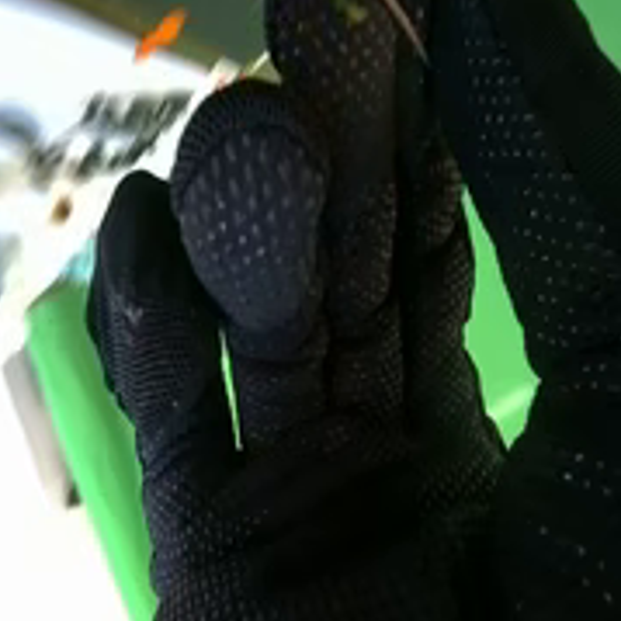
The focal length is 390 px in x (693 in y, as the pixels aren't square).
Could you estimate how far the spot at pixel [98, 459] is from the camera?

~1.073 metres

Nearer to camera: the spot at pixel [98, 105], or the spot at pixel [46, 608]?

the spot at pixel [98, 105]

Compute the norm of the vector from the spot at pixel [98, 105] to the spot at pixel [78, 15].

~0.064 metres

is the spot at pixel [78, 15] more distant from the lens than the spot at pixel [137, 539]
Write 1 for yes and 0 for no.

0

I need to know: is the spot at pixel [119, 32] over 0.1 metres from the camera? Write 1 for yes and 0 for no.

1

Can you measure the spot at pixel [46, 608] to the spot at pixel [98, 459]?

~2.449 metres

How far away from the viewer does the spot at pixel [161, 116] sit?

~0.279 metres

